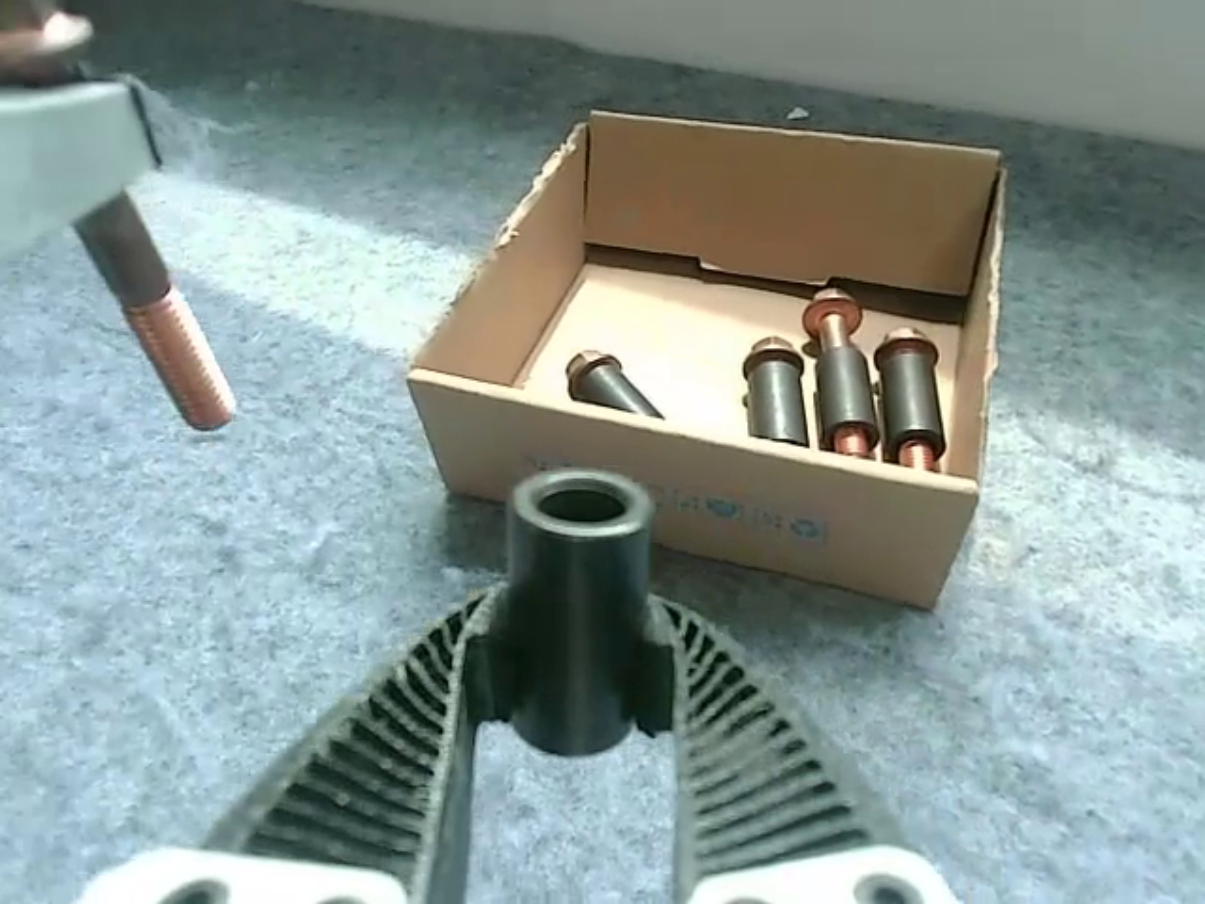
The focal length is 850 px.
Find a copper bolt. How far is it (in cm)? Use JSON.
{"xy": [164, 324], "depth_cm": 14.7}
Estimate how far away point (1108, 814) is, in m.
0.196
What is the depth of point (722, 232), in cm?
32.1
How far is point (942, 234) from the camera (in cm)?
29.6
